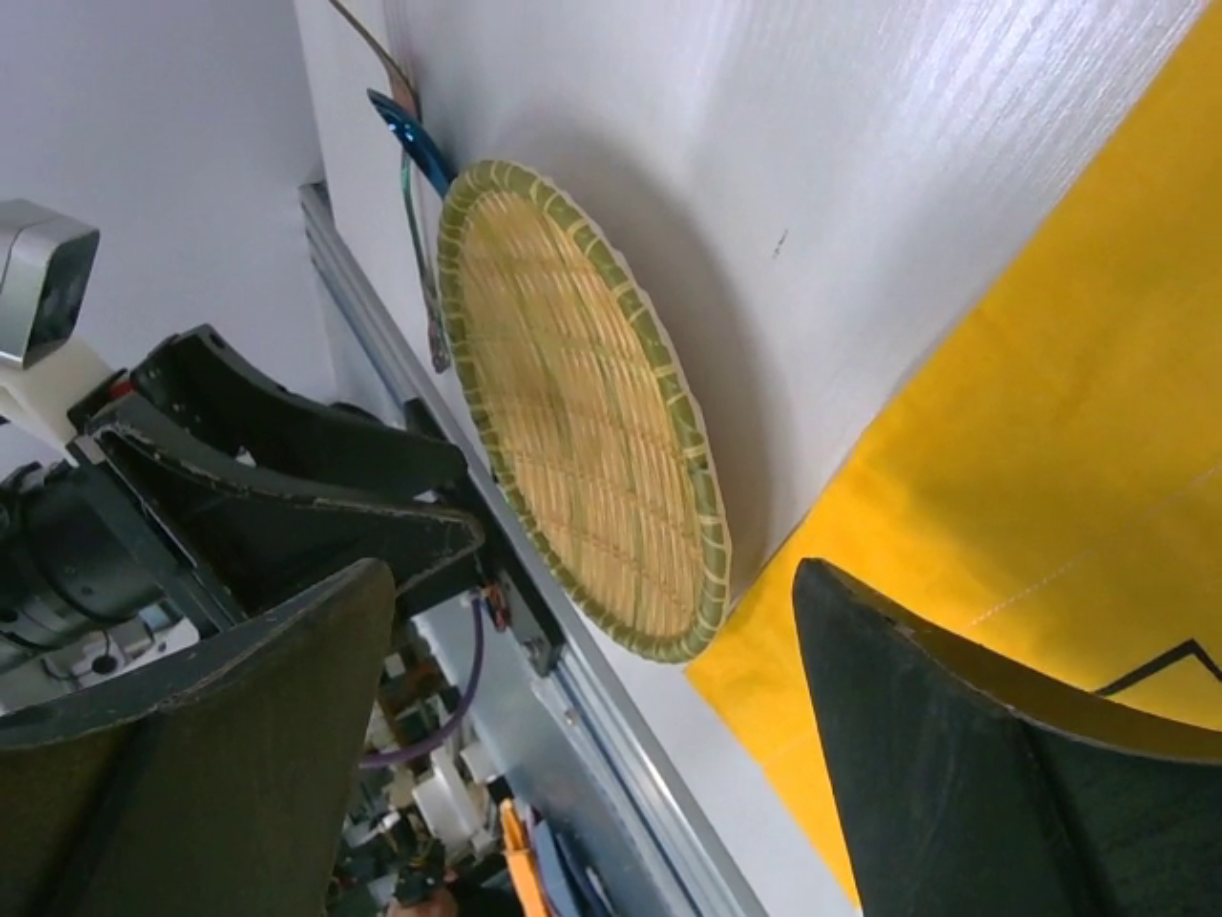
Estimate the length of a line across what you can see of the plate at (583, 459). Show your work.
Actual span: about 16.7 cm
Edge pixels: (477, 165), (689, 660)
Apparent span = sqrt((689 - 477)^2 + (660 - 165)^2) = 538 px
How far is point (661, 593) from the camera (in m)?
0.26
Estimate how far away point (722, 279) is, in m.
0.18
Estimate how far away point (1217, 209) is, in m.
0.09
